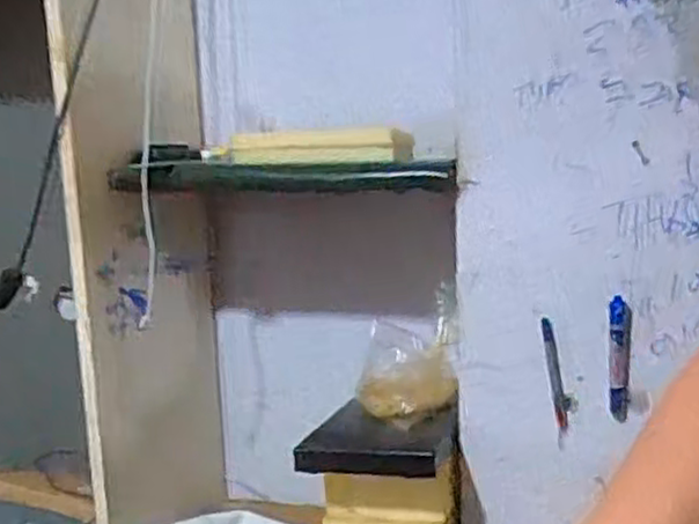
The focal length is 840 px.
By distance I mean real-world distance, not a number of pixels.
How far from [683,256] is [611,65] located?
0.718 ft

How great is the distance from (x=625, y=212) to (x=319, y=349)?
549 mm

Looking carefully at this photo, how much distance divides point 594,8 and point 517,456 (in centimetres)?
50.9

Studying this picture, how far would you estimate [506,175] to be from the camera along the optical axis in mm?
924

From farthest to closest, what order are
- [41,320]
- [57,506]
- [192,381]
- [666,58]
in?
1. [41,320]
2. [192,381]
3. [57,506]
4. [666,58]

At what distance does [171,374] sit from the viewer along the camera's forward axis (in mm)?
1357

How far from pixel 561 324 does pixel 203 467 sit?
80.4 centimetres

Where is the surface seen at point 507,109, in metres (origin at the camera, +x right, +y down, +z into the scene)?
(0.178, -0.170, 0.929)

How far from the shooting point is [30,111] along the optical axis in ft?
4.421

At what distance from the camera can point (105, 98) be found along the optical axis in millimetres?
1619

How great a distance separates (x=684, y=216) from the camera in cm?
87.2

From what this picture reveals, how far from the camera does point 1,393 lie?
164.0 cm

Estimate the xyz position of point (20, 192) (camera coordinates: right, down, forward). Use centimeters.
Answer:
(-54.9, -11.5, 148.2)

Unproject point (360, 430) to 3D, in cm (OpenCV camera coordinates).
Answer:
(1.4, 19.9, 97.9)

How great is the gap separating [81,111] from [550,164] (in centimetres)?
102.8

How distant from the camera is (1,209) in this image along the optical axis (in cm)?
150.3

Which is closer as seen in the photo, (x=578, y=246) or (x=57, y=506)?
(x=578, y=246)

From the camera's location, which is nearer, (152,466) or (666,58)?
(666,58)

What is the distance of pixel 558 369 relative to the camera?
36.73 inches

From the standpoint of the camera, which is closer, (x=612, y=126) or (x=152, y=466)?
(x=612, y=126)

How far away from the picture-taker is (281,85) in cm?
150.8

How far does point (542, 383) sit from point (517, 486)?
136mm

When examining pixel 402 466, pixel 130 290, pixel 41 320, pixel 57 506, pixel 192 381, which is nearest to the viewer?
pixel 402 466
